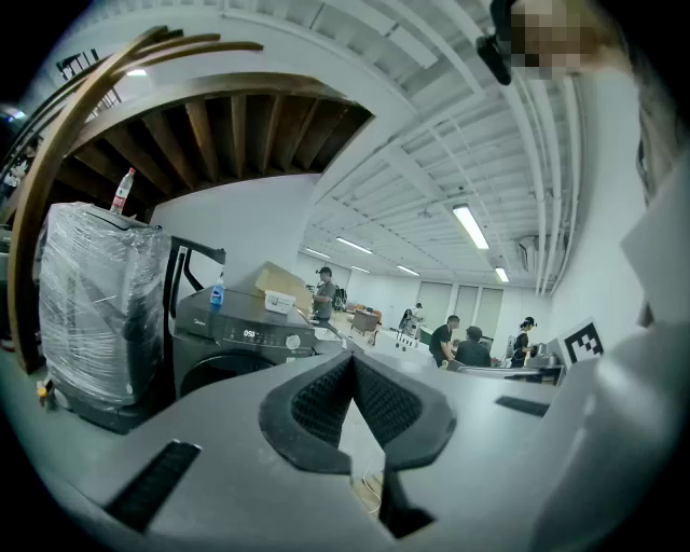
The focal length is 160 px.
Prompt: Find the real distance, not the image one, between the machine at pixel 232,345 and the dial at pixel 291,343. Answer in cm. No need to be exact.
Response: Around 24 centimetres

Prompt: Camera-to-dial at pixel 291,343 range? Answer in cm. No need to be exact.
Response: Around 64 centimetres

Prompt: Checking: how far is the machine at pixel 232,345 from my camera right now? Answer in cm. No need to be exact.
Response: Around 53 centimetres

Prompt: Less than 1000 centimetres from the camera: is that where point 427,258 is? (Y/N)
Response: Y

